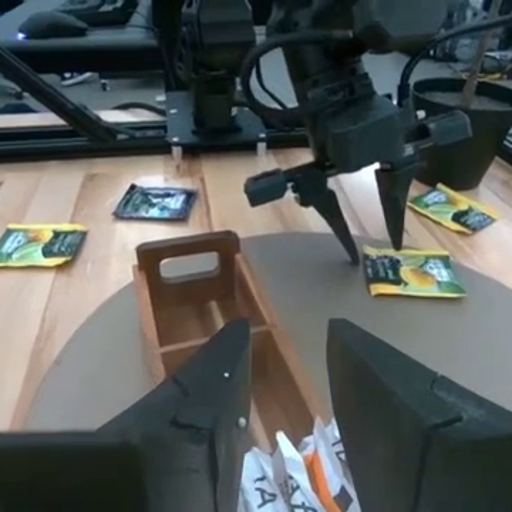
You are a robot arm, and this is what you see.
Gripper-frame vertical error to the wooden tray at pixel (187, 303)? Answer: Down 9.7 cm
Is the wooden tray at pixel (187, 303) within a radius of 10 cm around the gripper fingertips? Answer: No
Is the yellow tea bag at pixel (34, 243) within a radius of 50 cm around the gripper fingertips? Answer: Yes
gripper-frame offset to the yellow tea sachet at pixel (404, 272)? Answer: Right 11.8 cm / down 9.1 cm / forward 26.5 cm
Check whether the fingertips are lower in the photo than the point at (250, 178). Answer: Yes
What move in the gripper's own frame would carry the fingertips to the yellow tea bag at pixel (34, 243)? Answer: Left 20.5 cm / down 7.7 cm / forward 29.7 cm
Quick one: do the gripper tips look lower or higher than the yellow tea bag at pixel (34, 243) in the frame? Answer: Lower
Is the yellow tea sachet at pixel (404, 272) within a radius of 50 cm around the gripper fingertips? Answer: Yes
